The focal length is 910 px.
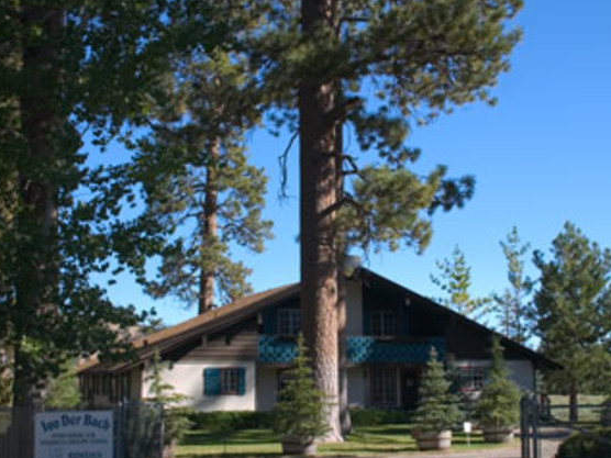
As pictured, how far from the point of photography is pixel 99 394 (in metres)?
43.8

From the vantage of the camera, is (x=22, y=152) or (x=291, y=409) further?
(x=291, y=409)

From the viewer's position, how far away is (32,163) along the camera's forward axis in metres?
15.6

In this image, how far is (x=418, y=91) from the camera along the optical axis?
26843 mm

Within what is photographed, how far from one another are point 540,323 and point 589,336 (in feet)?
8.98

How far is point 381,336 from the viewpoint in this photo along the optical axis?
40.2 meters

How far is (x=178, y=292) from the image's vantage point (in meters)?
50.6

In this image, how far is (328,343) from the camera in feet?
83.8

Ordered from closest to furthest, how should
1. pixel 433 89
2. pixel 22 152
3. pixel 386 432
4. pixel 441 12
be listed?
pixel 22 152, pixel 441 12, pixel 433 89, pixel 386 432

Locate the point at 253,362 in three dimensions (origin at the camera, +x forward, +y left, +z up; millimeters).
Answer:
(37839, 2167, -5579)

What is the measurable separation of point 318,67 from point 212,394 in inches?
703

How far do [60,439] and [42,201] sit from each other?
4.51 meters

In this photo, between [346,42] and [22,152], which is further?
[346,42]

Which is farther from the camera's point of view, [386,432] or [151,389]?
[386,432]

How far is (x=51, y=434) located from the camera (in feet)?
50.0

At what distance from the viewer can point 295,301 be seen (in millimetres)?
38830

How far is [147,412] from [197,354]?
20.0 metres

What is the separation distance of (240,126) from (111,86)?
983 cm

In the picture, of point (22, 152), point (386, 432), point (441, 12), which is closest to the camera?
point (22, 152)

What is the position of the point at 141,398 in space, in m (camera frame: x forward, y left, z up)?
(36.04, 6.47, -6.68)

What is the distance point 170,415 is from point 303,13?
1181cm

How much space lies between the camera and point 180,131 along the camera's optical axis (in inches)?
985

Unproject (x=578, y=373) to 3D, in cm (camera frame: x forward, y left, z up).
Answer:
(4515, -1376, -731)
